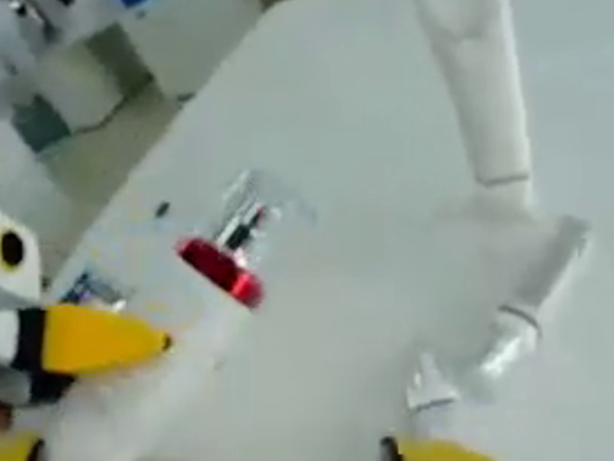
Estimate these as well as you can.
Looking through the camera, pixel (21, 113) is about 352.4 cm away.
The camera is separated from pixel (16, 396) by 17.5 cm.
Pixel (365, 118) sits 49.4 cm from the camera.
The 3D distance between pixel (10, 322) and pixel (365, 118) comes to 41.6 cm.
The front-to-back separation from pixel (336, 446) back to pixel (154, 136) is 244.7 cm.
Of the two, pixel (59, 282) and pixel (10, 322), the one nearest the camera is pixel (10, 322).
